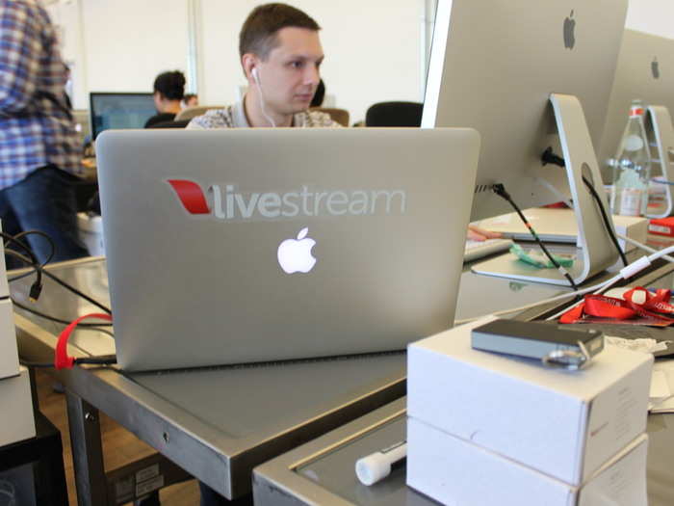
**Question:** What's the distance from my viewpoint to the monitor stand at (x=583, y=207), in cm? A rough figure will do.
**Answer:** around 116 centimeters

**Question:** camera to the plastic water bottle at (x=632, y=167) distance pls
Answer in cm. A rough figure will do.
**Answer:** around 157 centimeters

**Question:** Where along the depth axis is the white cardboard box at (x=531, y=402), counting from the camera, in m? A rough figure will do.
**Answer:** around 0.69 meters

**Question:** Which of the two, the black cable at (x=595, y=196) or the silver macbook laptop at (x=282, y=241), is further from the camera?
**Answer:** the black cable

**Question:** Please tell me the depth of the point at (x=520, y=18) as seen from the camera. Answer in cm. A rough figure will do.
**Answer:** around 108 centimeters

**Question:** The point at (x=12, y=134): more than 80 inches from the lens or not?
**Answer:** no

